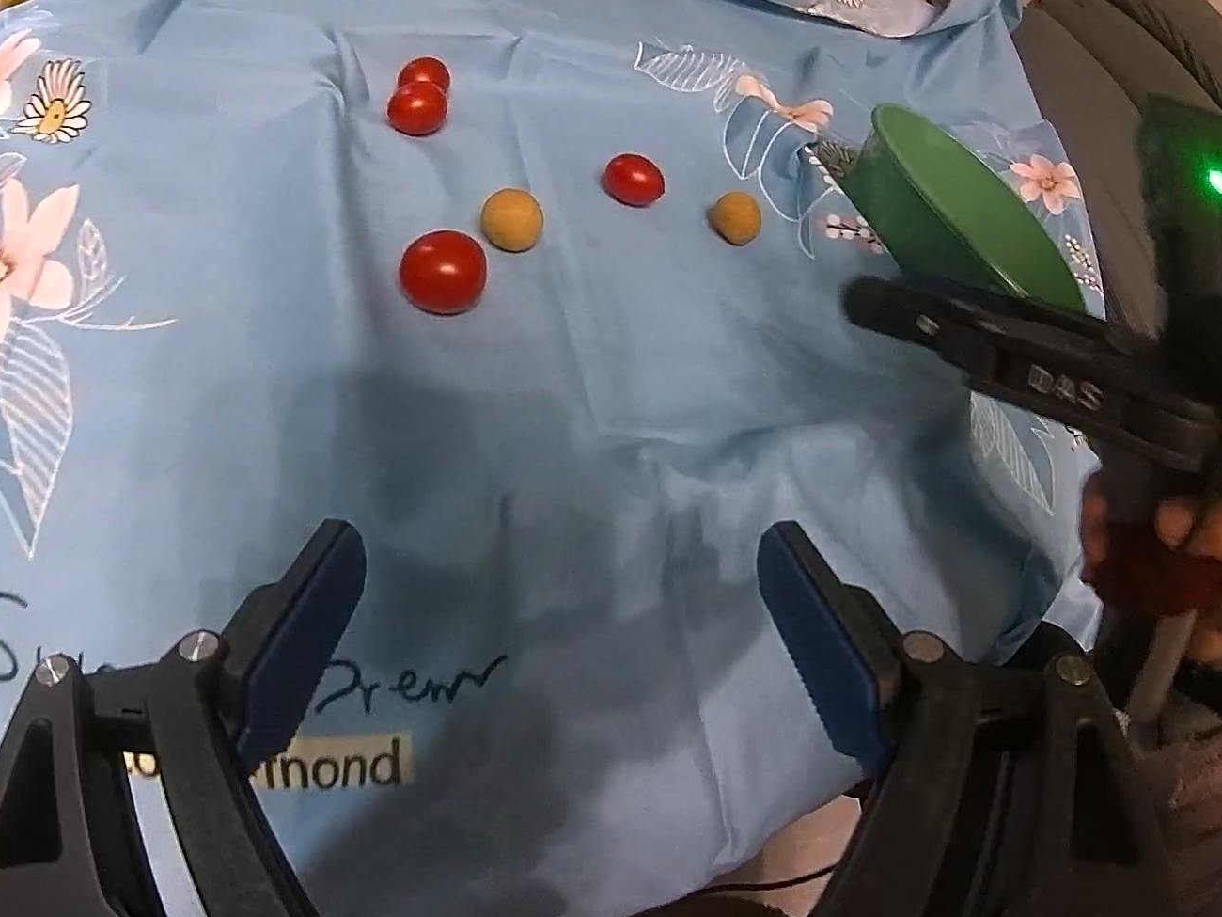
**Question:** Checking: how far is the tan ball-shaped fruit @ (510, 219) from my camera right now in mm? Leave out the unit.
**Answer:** 227

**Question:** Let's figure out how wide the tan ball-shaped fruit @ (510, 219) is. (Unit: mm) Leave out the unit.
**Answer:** 26

